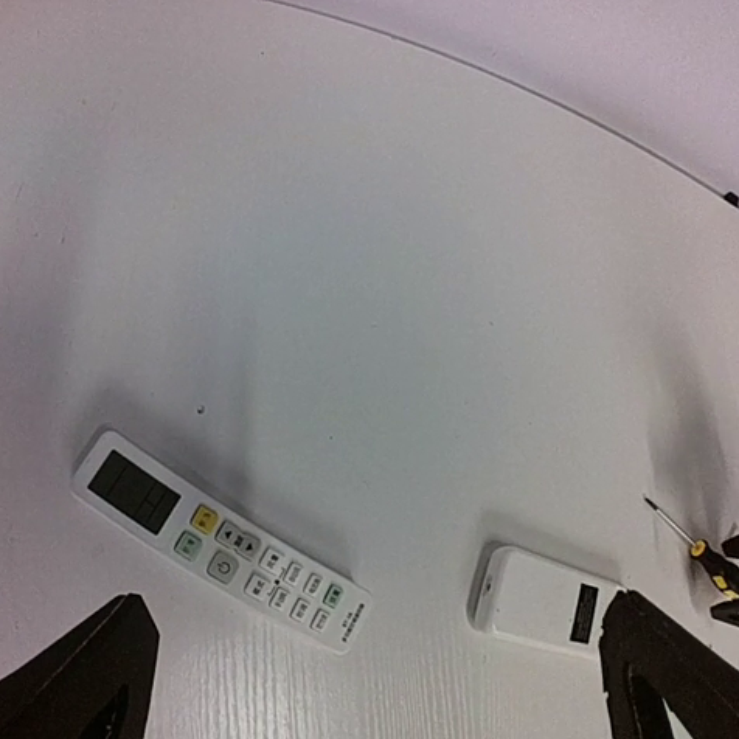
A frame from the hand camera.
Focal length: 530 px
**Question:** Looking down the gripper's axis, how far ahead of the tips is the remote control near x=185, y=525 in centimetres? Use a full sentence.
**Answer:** The remaining forward travel before the fingers are even with the remote control near x=185, y=525 is 10.2 cm.

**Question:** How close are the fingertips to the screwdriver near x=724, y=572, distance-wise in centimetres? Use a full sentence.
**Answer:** Measured from the fingertips, the screwdriver near x=724, y=572 is 41.3 cm away.

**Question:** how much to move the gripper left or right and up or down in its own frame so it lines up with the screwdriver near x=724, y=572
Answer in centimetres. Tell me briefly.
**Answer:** It's 29.3 cm to the right and 22.5 cm down.

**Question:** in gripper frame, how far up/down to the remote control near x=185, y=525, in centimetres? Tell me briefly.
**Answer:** Go 6.9 cm down.

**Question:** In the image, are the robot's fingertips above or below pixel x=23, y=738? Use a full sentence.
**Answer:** In the image, the robot's fingertips are above pixel x=23, y=738.

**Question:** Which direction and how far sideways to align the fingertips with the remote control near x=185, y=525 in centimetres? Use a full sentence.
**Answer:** The TCP must translate sideways to align with the remote control near x=185, y=525, by 8.4 cm to the left.

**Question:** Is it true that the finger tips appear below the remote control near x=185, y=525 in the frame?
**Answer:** Yes.

